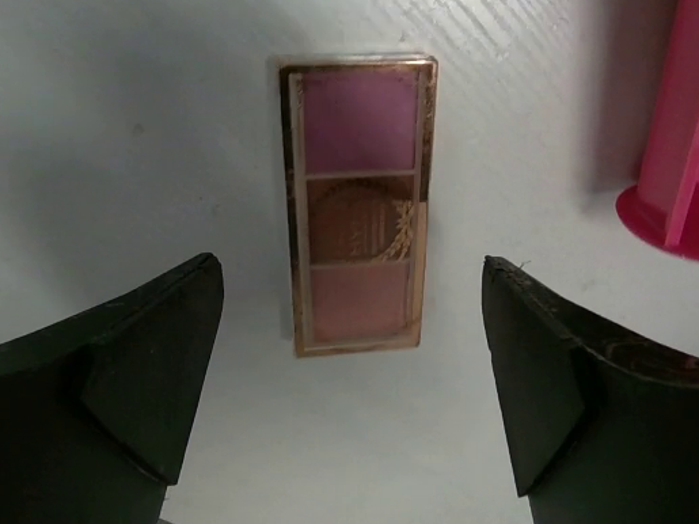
In the gripper's forward direction, the gap from the tips to the long eyeshadow palette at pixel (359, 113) measures 1.6 inches.
The side-to-side move that centers the gripper on the long eyeshadow palette is 0.1 inches right.
